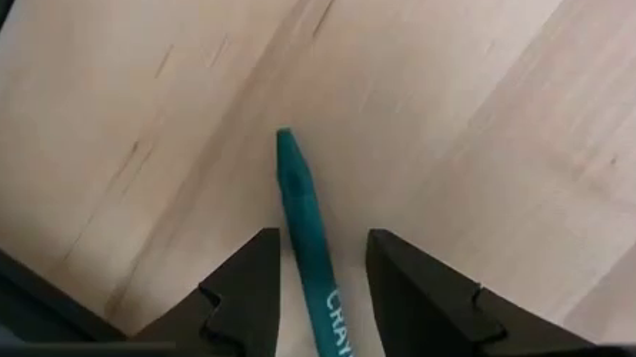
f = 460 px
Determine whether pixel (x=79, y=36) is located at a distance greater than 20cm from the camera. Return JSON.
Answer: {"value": false}
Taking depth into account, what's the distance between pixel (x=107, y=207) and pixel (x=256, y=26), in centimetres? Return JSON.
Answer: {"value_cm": 5.4}
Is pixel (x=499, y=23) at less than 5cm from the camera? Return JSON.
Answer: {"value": false}
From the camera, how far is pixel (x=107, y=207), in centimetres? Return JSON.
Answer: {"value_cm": 10.6}
